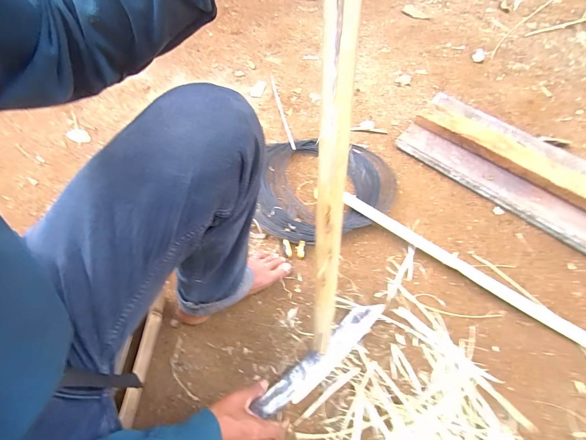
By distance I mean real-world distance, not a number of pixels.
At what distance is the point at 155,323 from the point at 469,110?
108.2 centimetres

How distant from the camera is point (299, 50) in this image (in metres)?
1.170

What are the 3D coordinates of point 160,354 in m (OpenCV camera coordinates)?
(-0.253, 0.258, 0.595)

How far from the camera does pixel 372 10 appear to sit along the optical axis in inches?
53.96

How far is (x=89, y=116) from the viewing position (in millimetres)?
948

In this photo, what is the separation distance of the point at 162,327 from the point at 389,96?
0.973 meters

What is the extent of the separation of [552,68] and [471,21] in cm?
38.1

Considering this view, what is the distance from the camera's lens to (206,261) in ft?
1.457

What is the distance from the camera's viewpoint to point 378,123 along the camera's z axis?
0.983 m

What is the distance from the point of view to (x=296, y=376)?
1.864ft

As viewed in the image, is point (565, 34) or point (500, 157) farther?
point (565, 34)

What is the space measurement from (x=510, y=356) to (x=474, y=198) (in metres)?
0.403

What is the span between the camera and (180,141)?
28.4cm

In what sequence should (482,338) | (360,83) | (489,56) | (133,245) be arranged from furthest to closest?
(489,56) > (360,83) > (482,338) > (133,245)

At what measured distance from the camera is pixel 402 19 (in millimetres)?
1334

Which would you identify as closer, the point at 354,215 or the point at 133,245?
the point at 133,245

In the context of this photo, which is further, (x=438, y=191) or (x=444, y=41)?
(x=444, y=41)

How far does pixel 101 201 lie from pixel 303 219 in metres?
0.491

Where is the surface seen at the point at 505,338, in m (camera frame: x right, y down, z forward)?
(0.446, 0.249, 0.653)

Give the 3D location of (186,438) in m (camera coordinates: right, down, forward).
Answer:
(-0.129, 0.264, 0.376)

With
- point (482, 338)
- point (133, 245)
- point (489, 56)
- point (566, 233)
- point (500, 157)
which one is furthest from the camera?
point (489, 56)

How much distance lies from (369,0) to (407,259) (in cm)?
128.0

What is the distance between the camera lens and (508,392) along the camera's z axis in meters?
0.594
